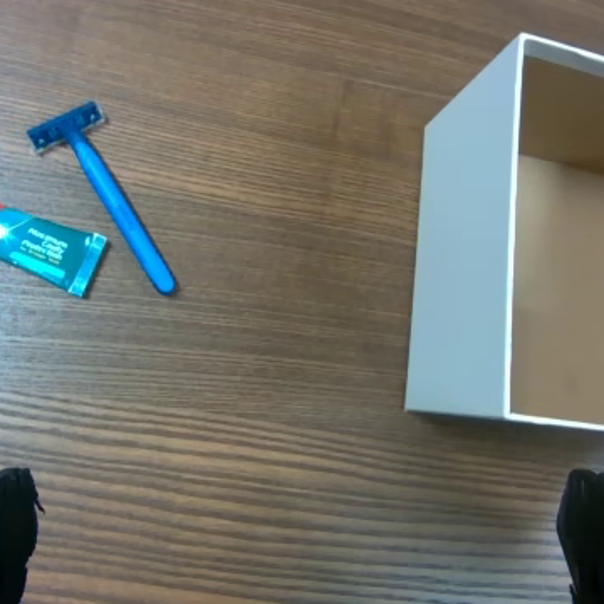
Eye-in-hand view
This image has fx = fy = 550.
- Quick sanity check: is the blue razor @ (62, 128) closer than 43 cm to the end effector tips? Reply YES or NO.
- YES
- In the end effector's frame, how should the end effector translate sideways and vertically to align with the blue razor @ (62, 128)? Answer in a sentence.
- Shift 12.8 cm left and 2.9 cm up.
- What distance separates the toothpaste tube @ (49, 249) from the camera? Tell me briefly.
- About 28.1 cm from the camera.
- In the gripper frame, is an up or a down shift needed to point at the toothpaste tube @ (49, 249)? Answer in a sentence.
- It's down in the gripper's frame.
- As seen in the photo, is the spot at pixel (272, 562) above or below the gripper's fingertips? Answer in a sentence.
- The spot at pixel (272, 562) appears below the gripper's fingertips in the photo.
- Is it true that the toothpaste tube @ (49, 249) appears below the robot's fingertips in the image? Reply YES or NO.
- NO.
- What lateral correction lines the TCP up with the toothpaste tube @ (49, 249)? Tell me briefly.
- Around 13.0 cm left.
